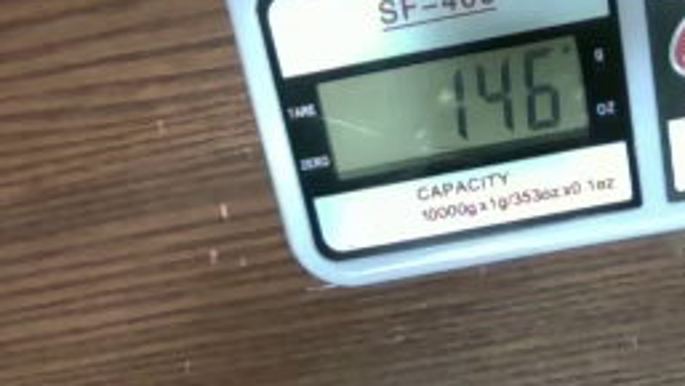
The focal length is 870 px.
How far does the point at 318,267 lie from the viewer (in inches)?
7.35

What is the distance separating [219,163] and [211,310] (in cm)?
3.4

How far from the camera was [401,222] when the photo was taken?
182 millimetres

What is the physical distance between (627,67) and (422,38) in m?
0.041

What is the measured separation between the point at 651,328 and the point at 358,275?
0.226ft

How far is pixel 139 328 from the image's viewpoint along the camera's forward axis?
0.209 m

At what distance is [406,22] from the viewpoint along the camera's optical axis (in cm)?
17.3

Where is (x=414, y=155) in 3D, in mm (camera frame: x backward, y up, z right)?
(-178, 7, 15)

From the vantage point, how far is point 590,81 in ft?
0.558

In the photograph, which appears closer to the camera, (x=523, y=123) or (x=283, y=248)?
(x=523, y=123)

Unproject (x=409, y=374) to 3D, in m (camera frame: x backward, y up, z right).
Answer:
(-0.200, -0.042, 0.016)

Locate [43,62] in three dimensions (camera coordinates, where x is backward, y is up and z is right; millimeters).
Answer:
(-207, 28, -64)

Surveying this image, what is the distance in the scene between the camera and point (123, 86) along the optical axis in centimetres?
20.5

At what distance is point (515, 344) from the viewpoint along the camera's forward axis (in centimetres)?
19.6

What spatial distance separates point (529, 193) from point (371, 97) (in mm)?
37

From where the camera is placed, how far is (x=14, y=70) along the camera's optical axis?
0.208m

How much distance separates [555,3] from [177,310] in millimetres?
109

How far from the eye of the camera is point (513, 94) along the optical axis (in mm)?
173

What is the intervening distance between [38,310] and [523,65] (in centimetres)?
12.6
